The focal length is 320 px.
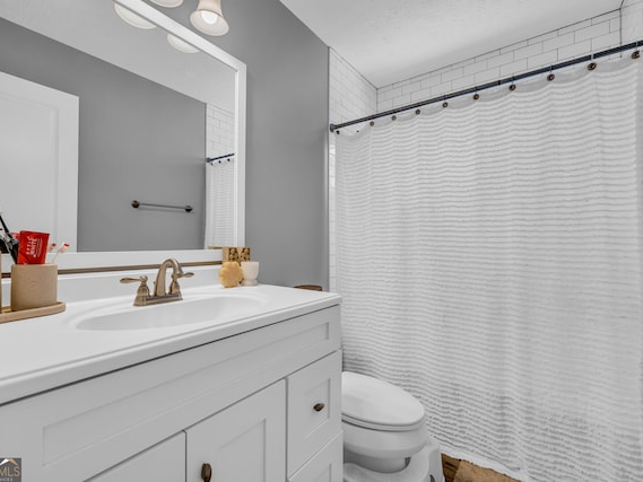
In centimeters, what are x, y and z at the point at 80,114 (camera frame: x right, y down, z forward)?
(-77, -41, 100)

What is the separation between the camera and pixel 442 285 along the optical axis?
1743 millimetres

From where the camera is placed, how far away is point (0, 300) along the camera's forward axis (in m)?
0.75

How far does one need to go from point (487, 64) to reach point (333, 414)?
2475 millimetres

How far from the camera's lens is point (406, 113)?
211 centimetres

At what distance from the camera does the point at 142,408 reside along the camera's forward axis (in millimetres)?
583

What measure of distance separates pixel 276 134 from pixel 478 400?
68.8 inches

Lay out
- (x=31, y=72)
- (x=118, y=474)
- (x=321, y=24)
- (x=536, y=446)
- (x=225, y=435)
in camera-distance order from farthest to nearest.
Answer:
1. (x=321, y=24)
2. (x=536, y=446)
3. (x=31, y=72)
4. (x=225, y=435)
5. (x=118, y=474)

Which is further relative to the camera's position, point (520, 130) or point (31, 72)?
point (520, 130)

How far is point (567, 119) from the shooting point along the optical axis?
1435mm

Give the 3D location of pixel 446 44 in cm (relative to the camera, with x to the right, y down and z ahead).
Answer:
(84, -133, 219)

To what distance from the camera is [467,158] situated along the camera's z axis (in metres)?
1.67

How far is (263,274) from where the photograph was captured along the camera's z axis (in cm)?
167

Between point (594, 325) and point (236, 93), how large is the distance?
1881 millimetres

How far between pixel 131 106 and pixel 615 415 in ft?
7.36

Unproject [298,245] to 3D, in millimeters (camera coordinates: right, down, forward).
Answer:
(-138, 27, 1906)

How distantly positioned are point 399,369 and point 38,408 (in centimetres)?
175

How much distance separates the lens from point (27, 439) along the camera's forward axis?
1.48 feet

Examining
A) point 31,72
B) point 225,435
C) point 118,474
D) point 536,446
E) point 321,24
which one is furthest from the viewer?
point 321,24

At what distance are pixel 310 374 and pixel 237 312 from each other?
1.11 ft

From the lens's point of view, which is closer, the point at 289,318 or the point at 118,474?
the point at 118,474

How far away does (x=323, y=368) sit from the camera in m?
1.06
